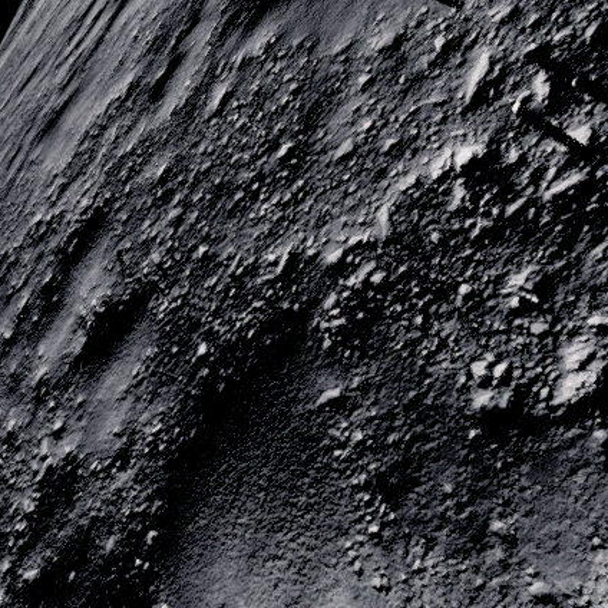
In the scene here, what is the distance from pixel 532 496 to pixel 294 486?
69cm

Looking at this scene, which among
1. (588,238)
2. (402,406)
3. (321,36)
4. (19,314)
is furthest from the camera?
(19,314)

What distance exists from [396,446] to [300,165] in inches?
47.5

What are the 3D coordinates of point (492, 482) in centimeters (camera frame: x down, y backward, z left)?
(41, -113, -44)

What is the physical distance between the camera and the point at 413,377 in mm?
1332

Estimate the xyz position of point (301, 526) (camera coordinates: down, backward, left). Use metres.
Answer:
(0.65, -1.42, 0.01)

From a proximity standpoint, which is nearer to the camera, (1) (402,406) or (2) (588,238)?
(2) (588,238)

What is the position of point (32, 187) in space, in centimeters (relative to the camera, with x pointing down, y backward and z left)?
(-129, -485, 297)

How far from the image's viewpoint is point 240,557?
153 centimetres

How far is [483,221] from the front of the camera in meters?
1.33

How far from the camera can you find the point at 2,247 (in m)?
4.74

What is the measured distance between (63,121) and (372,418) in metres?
5.29

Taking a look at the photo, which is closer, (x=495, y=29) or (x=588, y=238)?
(x=588, y=238)

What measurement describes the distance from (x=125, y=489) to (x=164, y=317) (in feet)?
2.50

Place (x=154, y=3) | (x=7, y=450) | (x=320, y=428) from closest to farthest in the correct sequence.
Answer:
(x=320, y=428), (x=7, y=450), (x=154, y=3)

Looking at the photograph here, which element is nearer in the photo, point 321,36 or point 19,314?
point 321,36

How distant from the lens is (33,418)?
2.81 m

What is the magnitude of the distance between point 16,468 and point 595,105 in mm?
3257

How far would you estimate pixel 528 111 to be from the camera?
1.34 meters

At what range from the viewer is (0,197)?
578 centimetres

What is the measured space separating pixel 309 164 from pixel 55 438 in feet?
6.63

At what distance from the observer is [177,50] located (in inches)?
133

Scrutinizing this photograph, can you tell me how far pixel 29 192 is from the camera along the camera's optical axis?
4842 millimetres
